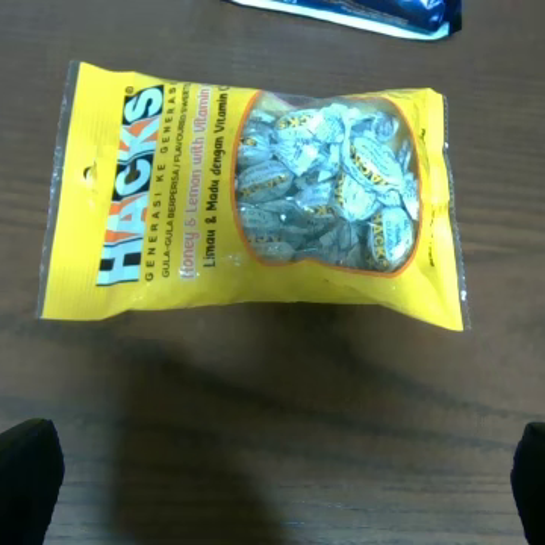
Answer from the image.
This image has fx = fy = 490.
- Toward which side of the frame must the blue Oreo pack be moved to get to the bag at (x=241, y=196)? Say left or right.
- Left
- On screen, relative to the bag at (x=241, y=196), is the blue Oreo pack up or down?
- Up
